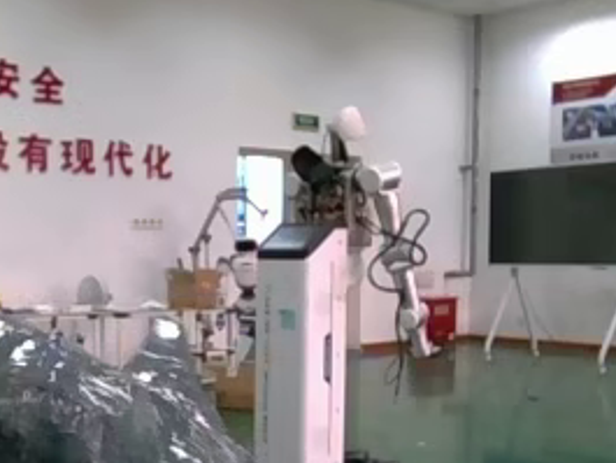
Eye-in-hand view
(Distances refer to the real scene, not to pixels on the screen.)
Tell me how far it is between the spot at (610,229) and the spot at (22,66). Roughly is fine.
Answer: Approx. 4.3 metres.
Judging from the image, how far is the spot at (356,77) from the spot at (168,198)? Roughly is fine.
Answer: Approx. 2.0 metres.
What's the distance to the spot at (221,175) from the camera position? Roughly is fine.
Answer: Approx. 6.7 metres.
